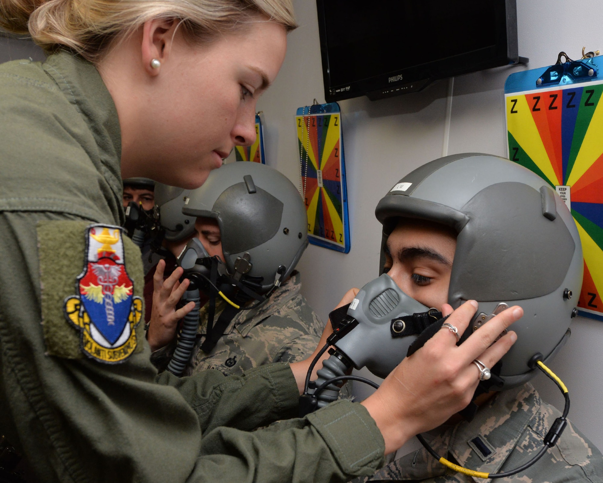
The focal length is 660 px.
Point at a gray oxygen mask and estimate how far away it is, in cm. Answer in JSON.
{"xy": [367, 338], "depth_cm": 92.1}
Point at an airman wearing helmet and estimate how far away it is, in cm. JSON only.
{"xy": [271, 274], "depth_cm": 146.5}
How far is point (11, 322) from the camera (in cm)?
60.3
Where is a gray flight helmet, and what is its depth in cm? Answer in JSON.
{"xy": [500, 247], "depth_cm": 84.5}
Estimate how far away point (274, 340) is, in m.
1.379
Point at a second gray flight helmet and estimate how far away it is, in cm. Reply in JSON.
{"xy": [254, 217], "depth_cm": 142.0}
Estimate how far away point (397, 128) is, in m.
1.350
